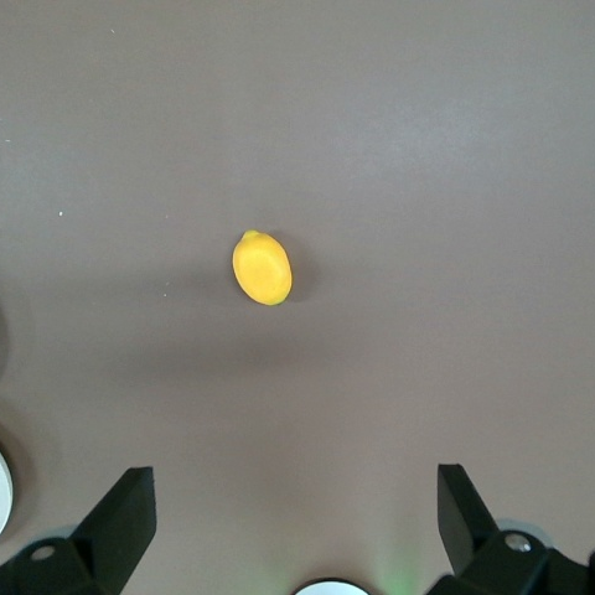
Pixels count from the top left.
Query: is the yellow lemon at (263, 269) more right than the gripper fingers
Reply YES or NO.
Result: NO.
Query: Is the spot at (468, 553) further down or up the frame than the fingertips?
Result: Down.
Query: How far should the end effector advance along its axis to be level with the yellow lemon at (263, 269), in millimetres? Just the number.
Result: 389
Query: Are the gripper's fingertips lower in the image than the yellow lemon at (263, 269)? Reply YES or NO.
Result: YES.
